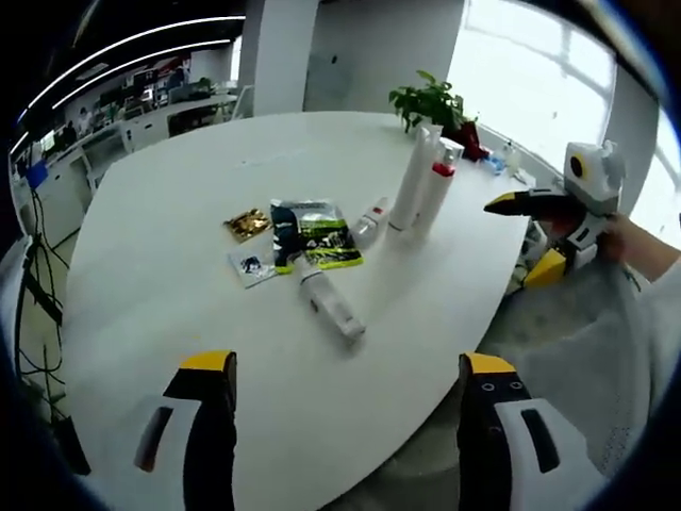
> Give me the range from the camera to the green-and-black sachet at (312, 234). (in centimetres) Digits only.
32.8
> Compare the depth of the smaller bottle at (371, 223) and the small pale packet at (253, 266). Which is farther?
smaller bottle
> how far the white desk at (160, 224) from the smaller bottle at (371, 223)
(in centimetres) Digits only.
37.3
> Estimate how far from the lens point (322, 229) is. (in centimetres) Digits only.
34.2
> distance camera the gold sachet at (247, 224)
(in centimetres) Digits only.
33.0
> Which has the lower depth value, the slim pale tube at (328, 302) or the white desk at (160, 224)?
slim pale tube
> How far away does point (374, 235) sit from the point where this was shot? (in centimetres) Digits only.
35.5
